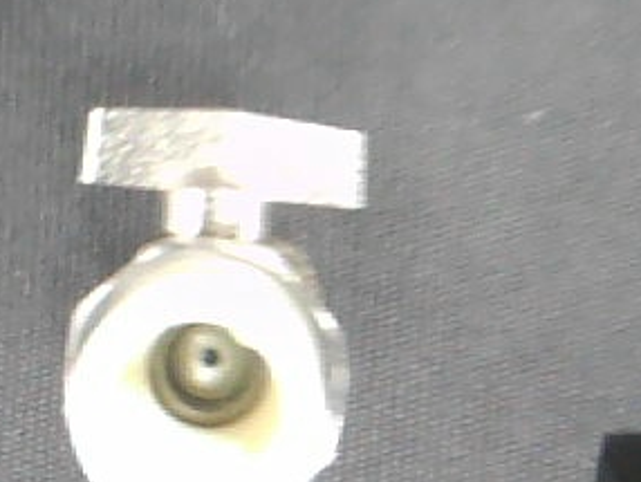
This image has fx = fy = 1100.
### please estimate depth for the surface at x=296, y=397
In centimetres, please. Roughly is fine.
15 cm

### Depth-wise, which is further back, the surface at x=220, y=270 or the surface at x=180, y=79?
the surface at x=180, y=79

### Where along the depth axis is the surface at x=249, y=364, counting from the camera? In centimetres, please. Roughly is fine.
16 cm

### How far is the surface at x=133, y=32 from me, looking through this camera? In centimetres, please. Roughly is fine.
21 cm

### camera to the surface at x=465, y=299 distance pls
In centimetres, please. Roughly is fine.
22 cm

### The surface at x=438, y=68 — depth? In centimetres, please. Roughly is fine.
21 cm

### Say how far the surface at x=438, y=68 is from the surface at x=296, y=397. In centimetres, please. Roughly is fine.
9 cm

